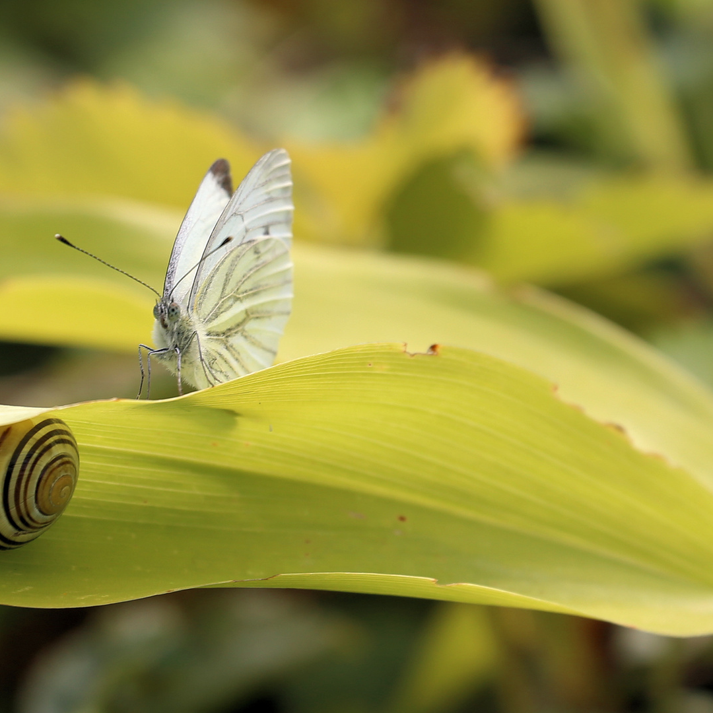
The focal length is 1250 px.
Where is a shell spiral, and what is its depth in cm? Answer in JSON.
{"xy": [4, 480], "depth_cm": 12.1}
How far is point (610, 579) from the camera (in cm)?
13.6
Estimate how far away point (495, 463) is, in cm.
13.6
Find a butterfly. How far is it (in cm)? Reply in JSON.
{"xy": [228, 277], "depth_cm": 16.9}
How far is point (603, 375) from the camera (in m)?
0.164
